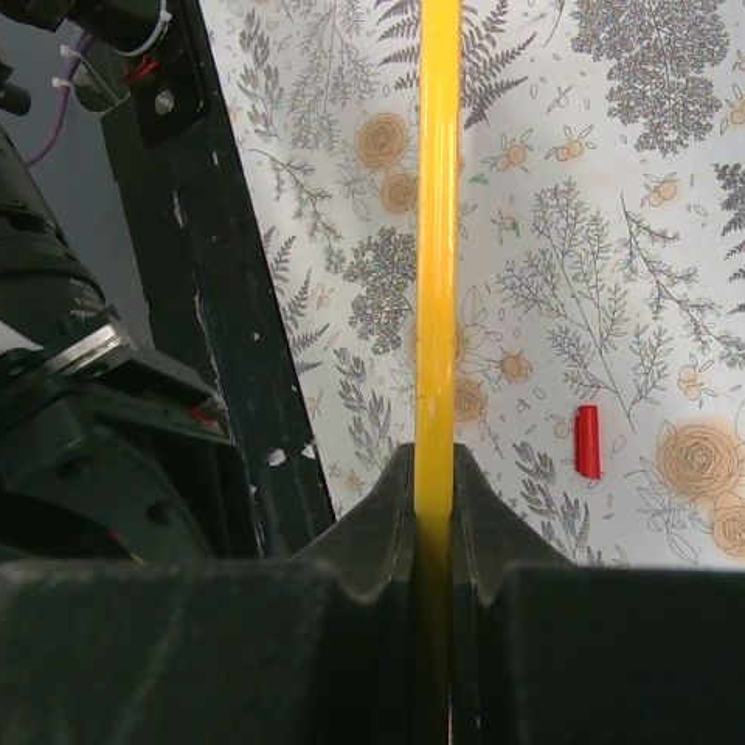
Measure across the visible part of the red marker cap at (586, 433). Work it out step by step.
True span ≈ 4.1 cm
Opposite edges: (585, 405), (589, 477)
Apparent span = √((589 − 585)² + (477 − 405)²) = 72 px
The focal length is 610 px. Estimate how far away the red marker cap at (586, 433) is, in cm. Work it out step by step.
Distance = focal length × true span / apparent span = 610 × 4.1 / 72 = 34.7 cm
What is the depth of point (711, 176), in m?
0.336
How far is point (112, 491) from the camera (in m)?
0.152
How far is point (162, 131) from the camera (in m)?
0.496
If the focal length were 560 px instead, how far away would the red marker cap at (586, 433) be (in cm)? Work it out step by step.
Distance = focal length × true span / apparent span = 560 × 4.1 / 72 = 31.9 cm
